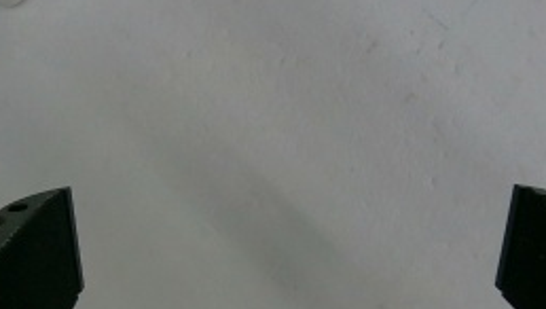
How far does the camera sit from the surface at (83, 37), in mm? Roughly 198 mm.
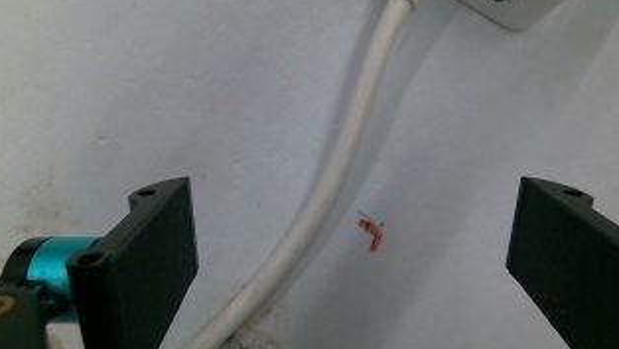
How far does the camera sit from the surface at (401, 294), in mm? Roughly 140 mm.
